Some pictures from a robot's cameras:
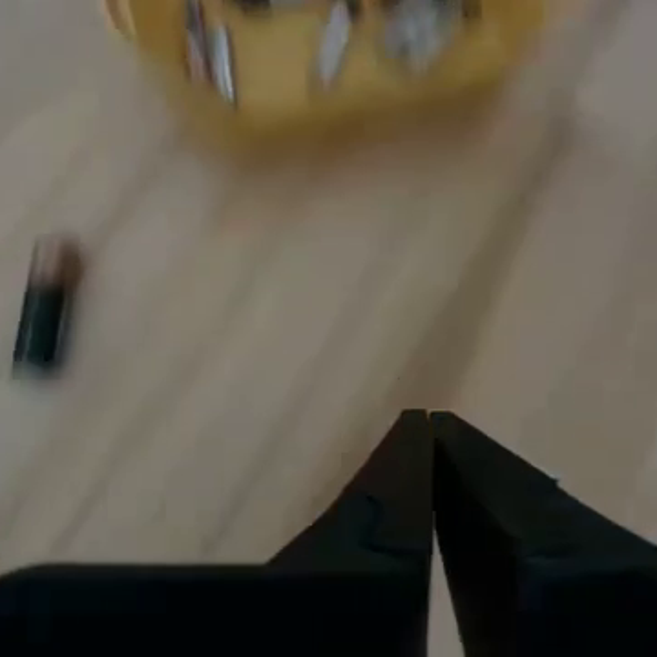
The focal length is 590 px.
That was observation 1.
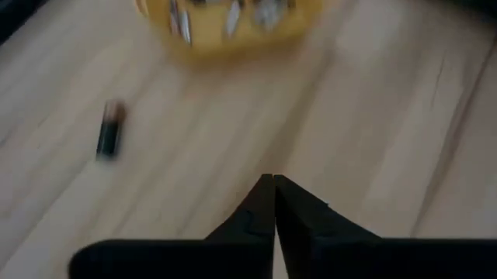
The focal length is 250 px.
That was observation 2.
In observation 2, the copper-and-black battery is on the left.
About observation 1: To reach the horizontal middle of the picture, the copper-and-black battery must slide right.
